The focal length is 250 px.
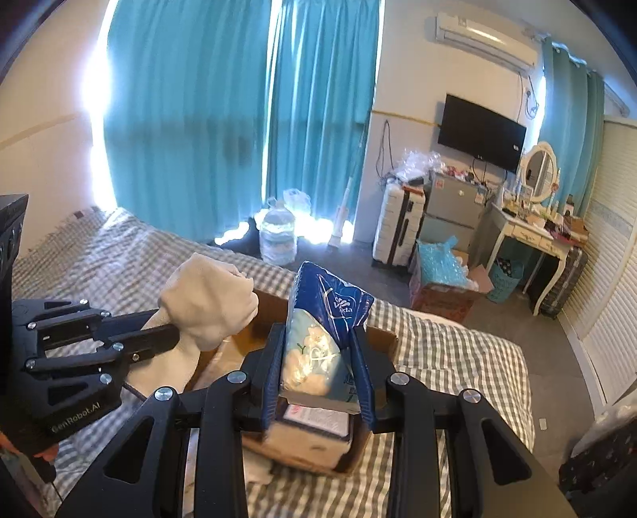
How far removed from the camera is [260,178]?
6.974 ft

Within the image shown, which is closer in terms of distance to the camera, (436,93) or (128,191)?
(128,191)

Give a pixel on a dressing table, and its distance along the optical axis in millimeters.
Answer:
(525, 235), 1266 millimeters

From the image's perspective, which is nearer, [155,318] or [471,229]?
[155,318]

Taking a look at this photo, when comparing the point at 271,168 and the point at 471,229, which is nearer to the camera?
the point at 471,229

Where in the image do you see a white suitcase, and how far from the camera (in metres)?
[398, 231], 1.639 metres

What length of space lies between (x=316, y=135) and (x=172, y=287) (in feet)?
6.859

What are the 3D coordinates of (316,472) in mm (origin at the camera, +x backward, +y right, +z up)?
(-173, -1, -194)

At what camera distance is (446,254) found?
1312 mm

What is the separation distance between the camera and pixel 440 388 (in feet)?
1.033

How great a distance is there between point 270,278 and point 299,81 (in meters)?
1.985

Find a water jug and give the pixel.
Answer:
[278, 235]

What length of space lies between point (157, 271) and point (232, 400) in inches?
21.97

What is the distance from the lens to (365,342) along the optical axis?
0.103m

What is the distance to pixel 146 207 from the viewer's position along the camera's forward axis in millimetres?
1080

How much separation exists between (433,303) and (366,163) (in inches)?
47.46

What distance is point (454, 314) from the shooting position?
1379 millimetres

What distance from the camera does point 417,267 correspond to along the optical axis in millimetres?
1463

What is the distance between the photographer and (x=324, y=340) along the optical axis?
0.109 meters

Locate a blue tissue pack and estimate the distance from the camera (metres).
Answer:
[325, 330], 0.111 metres

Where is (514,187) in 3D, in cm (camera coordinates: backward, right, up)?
(-139.6, 154.2, 63.0)
